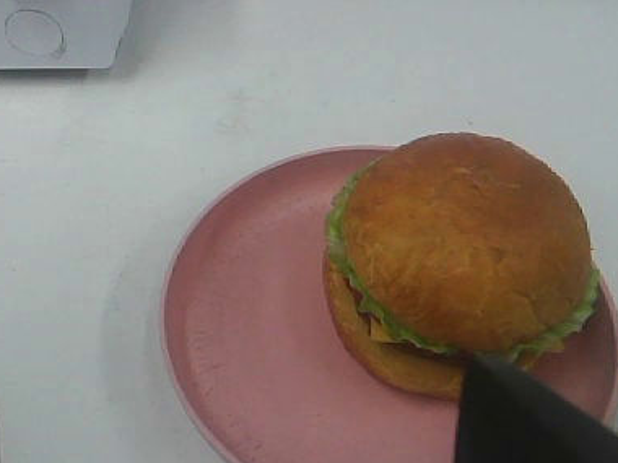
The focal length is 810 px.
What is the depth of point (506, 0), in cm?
58.3
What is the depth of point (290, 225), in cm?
45.5
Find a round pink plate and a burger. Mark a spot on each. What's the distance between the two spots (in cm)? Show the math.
Round pink plate: pixel (246, 345), depth ≈ 40.8 cm
Burger: pixel (457, 263), depth ≈ 32.4 cm
Difference across the image ≈ 9.3 cm
Depth difference = 40.8 - 32.4 = 8.4 cm
Total distance = √(difference across the image² + depth difference²) = √(9.3² + 8.4²) = 12.5 cm
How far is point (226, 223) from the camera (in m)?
0.444
